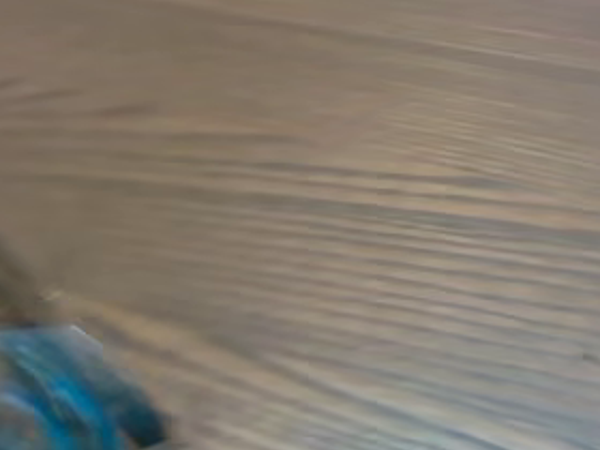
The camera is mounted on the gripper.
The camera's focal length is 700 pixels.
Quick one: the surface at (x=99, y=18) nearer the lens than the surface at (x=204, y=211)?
no

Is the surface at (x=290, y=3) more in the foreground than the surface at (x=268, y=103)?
no

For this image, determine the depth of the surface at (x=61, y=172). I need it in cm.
Somewhere near 34.9 cm.

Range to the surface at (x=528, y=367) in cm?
Maybe 26.7 cm.

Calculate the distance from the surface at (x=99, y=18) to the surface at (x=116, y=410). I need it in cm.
That's roughly 26.3 cm.

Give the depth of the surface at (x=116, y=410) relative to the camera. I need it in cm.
Estimated at 26.4 cm.

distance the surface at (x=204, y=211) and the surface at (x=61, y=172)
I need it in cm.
Around 8.0 cm.

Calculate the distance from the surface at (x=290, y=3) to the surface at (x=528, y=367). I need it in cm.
The distance is about 26.6 cm.

